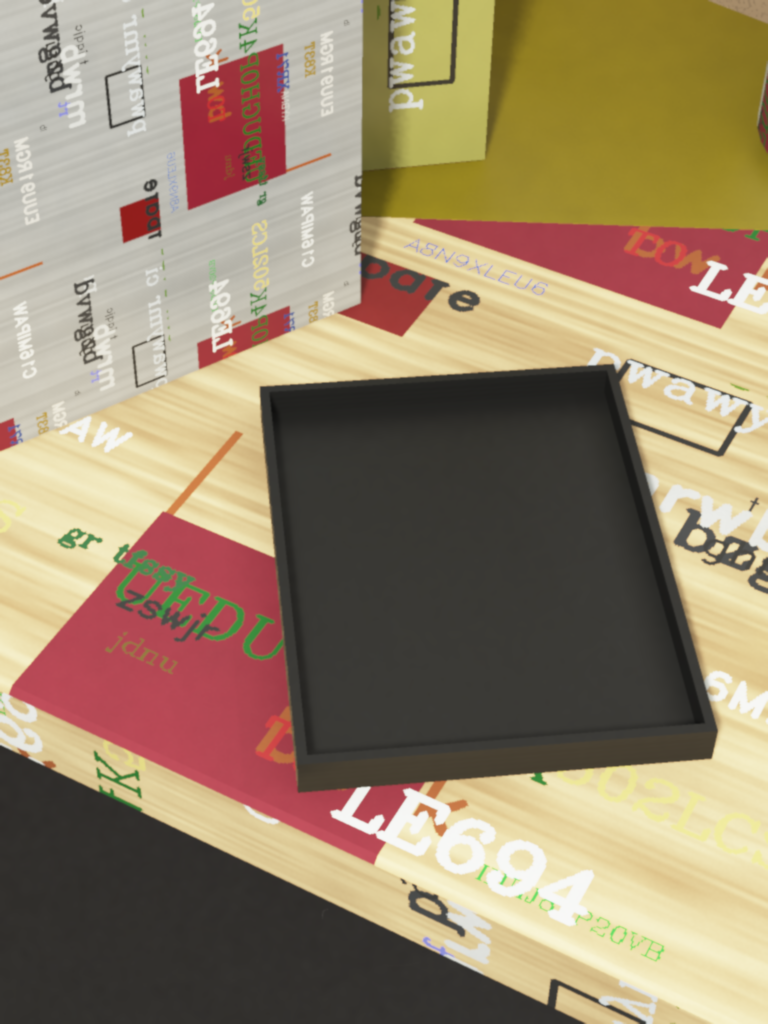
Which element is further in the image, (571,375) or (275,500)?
(571,375)

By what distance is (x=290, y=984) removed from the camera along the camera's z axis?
129.3cm

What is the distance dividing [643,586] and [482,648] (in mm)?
51

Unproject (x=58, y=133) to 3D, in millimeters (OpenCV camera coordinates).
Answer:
(-86, -100, 534)

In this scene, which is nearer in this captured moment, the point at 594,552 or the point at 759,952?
the point at 759,952

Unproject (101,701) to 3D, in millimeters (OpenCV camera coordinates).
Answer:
(-75, 50, 532)

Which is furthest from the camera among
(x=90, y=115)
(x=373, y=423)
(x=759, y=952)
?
(x=373, y=423)

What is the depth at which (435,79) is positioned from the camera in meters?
0.67

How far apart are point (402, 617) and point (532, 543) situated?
0.153 ft

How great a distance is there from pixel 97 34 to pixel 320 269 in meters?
0.13

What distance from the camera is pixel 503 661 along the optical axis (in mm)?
539

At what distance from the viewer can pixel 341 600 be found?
55.4 centimetres

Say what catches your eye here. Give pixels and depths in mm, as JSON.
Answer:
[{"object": "tray", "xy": [474, 581], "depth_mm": 559}]

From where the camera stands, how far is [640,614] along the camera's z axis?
55.2 centimetres

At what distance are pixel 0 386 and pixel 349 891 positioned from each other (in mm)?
180

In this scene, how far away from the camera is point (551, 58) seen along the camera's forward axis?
2.441 ft

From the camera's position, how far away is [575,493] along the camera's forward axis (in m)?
0.58

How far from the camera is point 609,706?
0.53 meters
